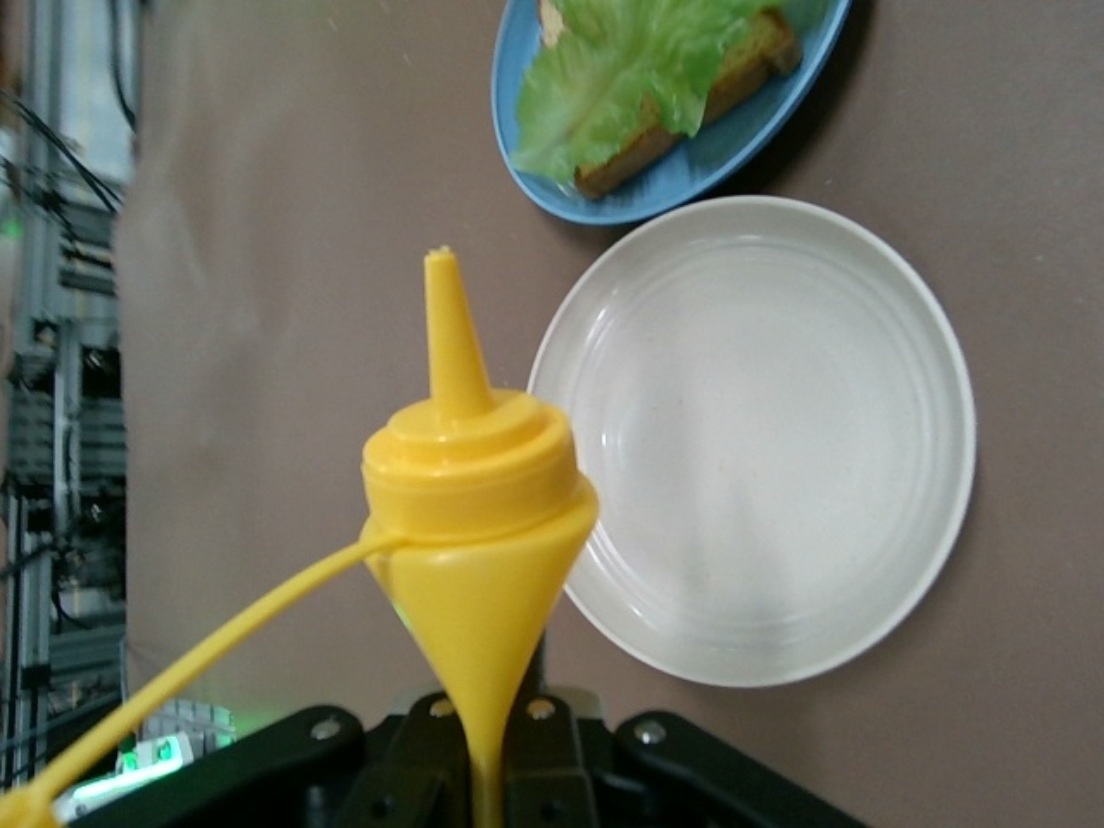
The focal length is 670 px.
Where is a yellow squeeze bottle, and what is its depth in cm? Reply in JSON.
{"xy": [476, 487], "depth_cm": 10.8}
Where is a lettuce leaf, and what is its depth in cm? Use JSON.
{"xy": [623, 50], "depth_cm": 30.3}
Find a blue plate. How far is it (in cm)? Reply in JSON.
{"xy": [730, 142], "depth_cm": 29.2}
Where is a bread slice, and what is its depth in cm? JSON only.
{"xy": [768, 52], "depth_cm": 27.3}
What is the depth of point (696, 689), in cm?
29.7
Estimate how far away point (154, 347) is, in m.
0.746
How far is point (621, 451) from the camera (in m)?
0.325
